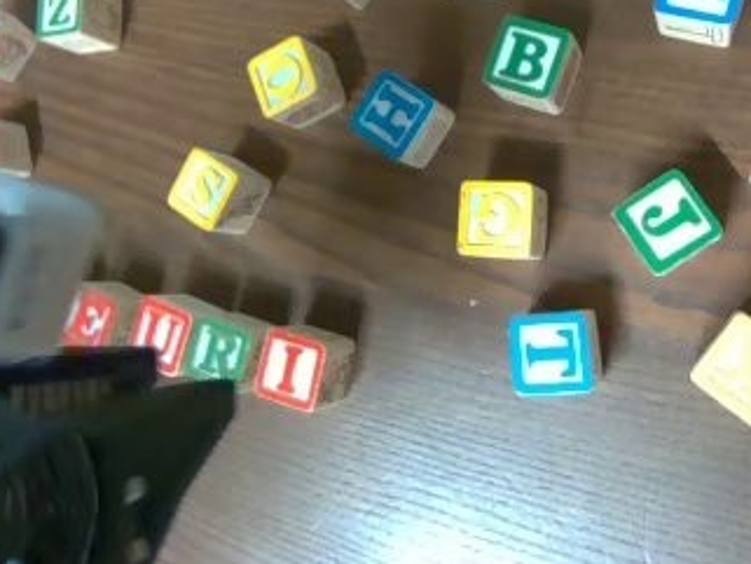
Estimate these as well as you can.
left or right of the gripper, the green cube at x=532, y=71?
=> Right.
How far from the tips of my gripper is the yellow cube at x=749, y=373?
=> About 20.5 cm.
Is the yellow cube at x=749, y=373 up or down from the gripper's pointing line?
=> Down.
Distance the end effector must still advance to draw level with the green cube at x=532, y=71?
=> About 22.7 cm.
